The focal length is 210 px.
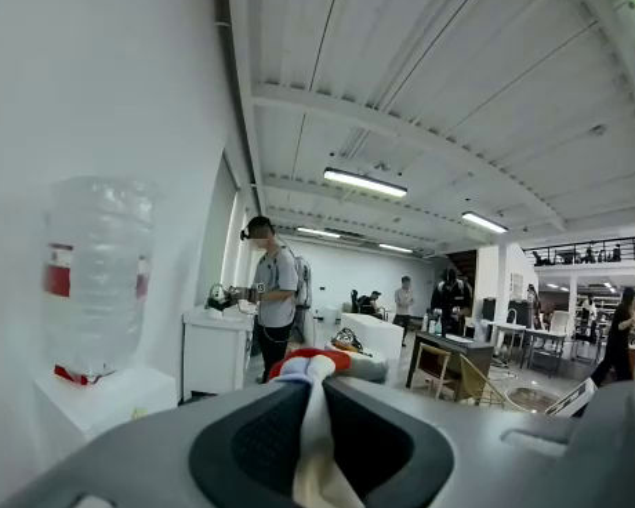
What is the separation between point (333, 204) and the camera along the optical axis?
4.195 meters

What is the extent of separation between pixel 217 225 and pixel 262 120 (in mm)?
1358

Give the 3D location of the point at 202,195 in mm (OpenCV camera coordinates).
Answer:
(-868, -461, 1448)

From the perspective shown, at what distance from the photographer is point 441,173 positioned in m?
2.599

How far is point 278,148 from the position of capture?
2.653 meters

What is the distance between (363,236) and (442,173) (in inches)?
102.20

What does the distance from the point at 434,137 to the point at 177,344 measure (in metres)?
2.990

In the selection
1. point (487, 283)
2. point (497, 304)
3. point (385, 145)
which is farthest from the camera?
point (487, 283)

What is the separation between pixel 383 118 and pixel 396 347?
329.0cm

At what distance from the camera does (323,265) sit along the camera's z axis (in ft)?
16.686

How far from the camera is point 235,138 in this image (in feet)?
6.929

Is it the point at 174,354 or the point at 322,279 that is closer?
the point at 174,354

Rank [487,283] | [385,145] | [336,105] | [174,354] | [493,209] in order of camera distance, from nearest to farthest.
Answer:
1. [174,354]
2. [336,105]
3. [385,145]
4. [493,209]
5. [487,283]

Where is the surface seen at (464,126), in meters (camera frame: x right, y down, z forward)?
(1.490, -1.333, 1.737)

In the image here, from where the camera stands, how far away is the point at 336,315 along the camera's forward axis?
513.9cm

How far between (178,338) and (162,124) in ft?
4.363

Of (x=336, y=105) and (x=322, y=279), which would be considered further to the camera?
(x=322, y=279)

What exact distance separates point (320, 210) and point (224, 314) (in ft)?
11.220

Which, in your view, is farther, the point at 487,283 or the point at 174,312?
the point at 487,283

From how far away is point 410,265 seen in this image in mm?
5307

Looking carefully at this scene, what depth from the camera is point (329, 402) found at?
89mm

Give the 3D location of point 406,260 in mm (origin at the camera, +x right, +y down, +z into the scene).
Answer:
(2360, 137, 5308)

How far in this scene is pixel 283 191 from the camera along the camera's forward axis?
12.558 ft
